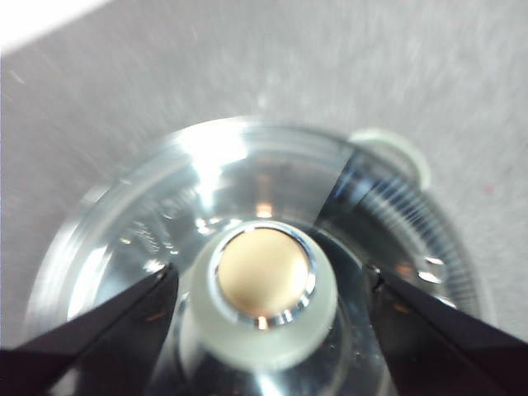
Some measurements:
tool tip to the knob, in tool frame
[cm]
Left by 0.3 centimeters; down by 2.2 centimeters; forward by 1.5 centimeters
